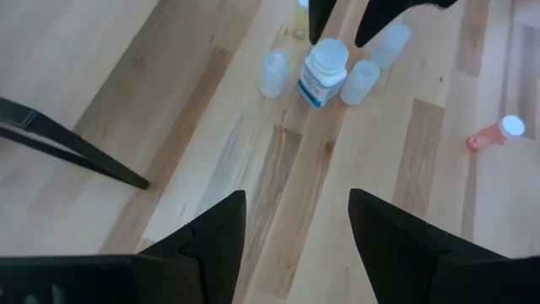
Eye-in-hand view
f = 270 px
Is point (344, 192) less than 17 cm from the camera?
no
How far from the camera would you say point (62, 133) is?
18 cm
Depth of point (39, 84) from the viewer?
19 cm
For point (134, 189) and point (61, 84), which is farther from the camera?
point (134, 189)
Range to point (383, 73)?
40 cm
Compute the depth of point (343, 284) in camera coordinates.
30 cm
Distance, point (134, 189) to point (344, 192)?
25 cm
